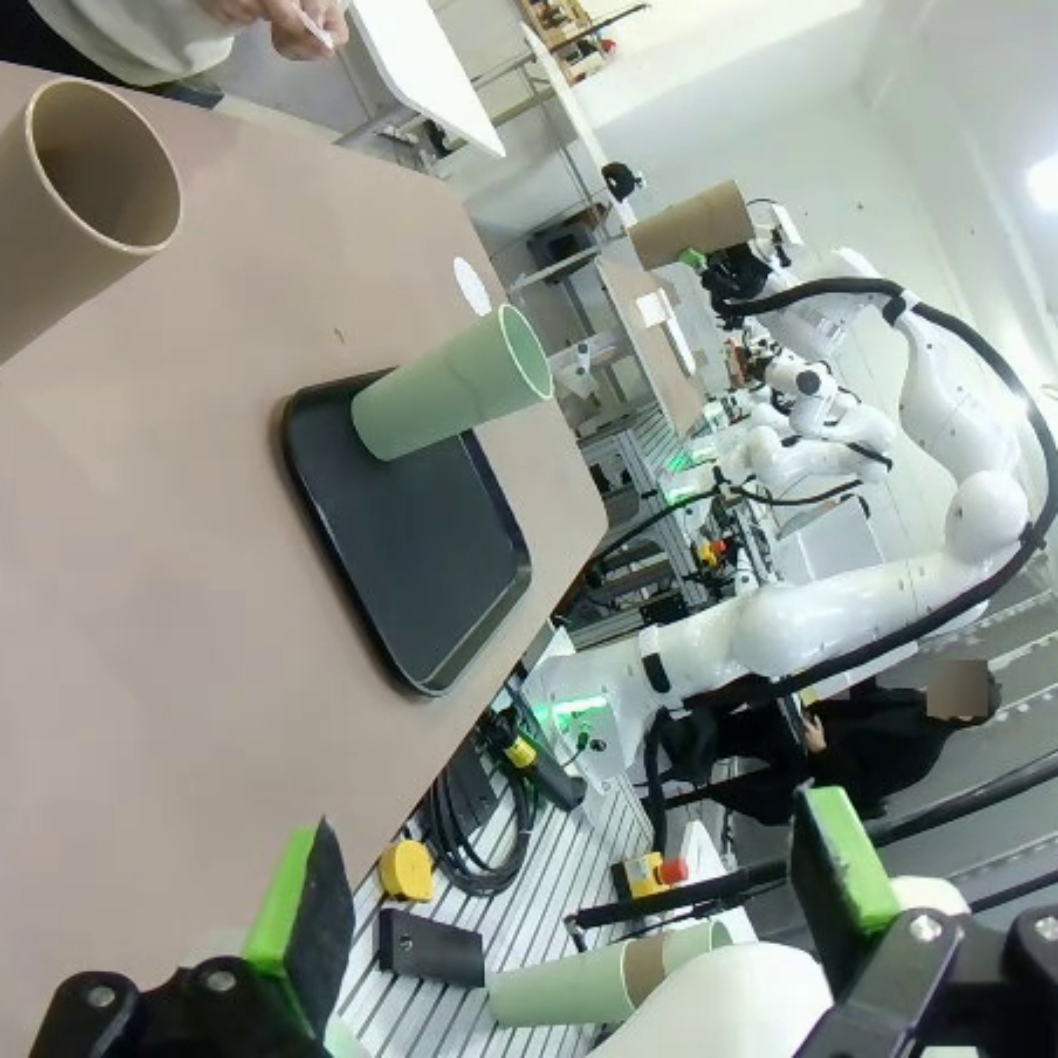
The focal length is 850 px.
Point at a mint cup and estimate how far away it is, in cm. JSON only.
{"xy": [490, 373], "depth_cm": 64.6}
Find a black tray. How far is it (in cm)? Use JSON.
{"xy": [422, 537], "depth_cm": 74.2}
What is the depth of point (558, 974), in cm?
75.5
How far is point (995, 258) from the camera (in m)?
4.053
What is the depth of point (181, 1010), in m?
0.082
